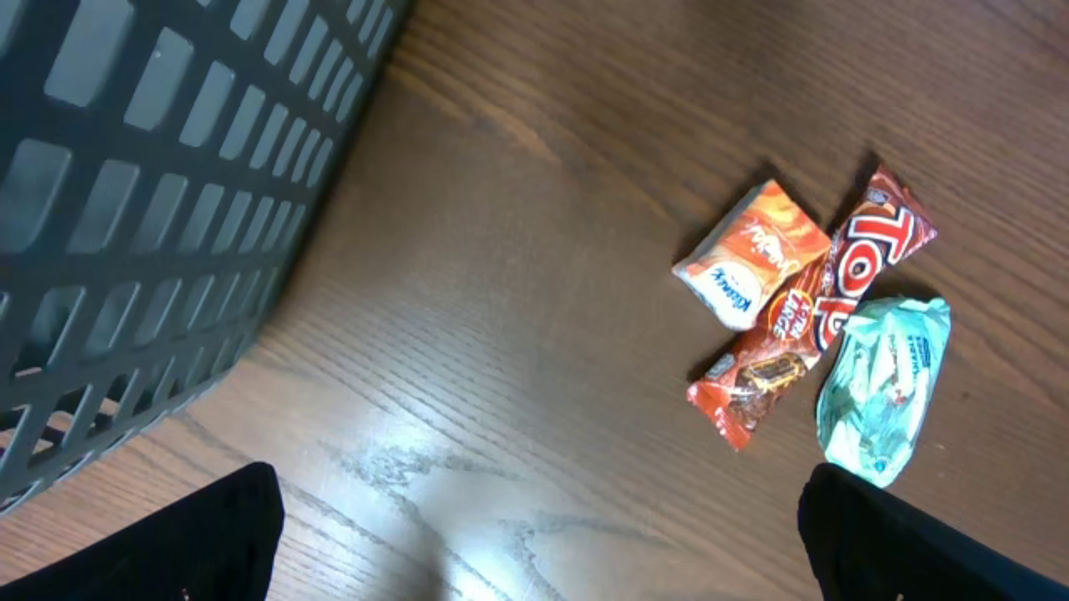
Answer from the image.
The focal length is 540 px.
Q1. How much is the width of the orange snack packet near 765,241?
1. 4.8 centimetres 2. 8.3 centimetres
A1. 1.

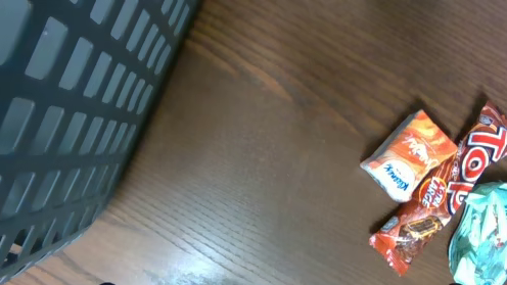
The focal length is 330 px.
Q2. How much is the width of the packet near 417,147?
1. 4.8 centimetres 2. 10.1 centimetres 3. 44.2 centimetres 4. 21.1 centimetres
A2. 1.

